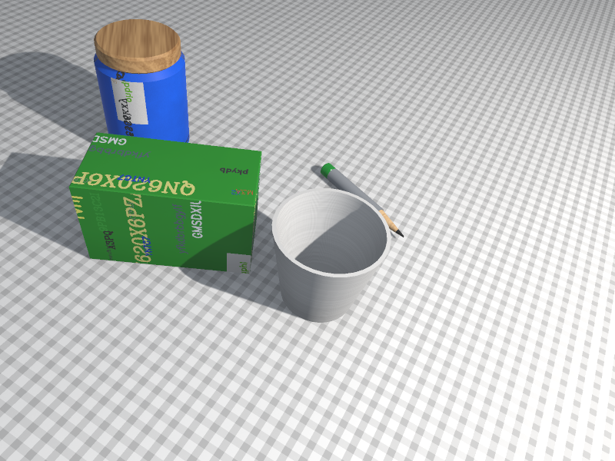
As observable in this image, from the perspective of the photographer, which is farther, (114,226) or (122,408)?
(114,226)

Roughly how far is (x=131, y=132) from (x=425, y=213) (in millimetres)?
293

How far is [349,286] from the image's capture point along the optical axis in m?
0.36

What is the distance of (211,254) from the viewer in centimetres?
41.0

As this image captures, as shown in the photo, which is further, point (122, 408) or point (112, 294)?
point (112, 294)

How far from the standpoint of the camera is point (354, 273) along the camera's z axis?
343mm

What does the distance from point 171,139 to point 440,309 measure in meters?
0.29

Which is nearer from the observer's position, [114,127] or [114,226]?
[114,226]

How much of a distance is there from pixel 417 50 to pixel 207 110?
13.53 inches

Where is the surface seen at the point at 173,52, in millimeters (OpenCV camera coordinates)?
(-116, -154, 438)

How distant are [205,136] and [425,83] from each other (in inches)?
12.39

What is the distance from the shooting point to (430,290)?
44.1cm

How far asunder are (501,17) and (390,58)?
0.932ft

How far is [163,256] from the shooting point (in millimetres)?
413

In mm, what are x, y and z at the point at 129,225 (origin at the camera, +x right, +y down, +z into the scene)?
(-136, -4, 387)

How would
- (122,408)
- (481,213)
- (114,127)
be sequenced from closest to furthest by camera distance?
(122,408)
(114,127)
(481,213)

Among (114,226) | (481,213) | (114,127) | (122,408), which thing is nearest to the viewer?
(122,408)

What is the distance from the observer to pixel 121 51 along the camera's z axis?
424 mm

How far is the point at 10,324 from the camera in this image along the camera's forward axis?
0.37 meters

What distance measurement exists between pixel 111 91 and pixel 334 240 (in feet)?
0.77

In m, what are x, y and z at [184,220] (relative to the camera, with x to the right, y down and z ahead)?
(-0.092, -0.008, 0.381)

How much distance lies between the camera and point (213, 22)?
71.8 centimetres

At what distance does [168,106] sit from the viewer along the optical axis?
0.46 m
